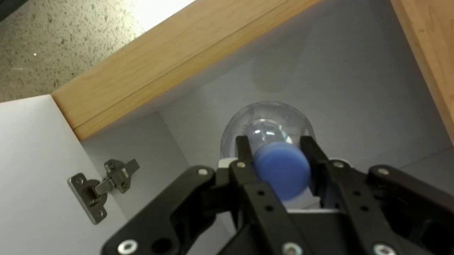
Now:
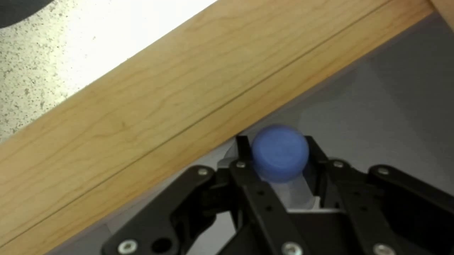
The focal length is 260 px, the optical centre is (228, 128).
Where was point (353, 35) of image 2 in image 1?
out of view
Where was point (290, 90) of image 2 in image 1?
[296, 9]
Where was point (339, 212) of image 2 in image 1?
on the gripper
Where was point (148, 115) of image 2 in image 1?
[224, 20]
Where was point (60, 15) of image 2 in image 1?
out of view
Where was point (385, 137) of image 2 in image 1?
[367, 57]
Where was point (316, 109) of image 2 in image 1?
[319, 33]
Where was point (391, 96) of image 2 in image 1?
[377, 25]
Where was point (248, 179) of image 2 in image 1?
on the gripper
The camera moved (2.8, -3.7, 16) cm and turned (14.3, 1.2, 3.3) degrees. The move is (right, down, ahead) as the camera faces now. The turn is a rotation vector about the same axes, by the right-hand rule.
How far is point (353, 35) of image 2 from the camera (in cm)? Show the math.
Match in image 1: out of view, so can't triangulate
Depth by eye ≈ 12.9 cm
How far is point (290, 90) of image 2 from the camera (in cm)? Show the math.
Match in image 1: (296, 9)
Lens distortion: small
Without the rotation = (296, 9) rotated by (-14.3, -1.2, -3.3) degrees = (281, 78)
Shift in y = 78 − 90 = -12 px
Pixels from centre = 78 − 128 = -50 px
Depth = (focal length × move down − pixels from centre × move ahead) / shift = (260 × (-3.7) − (-50) × 16) / (-12) = (-962 − (-800)) / (-12) = -162 / (-12) = 13.5 cm
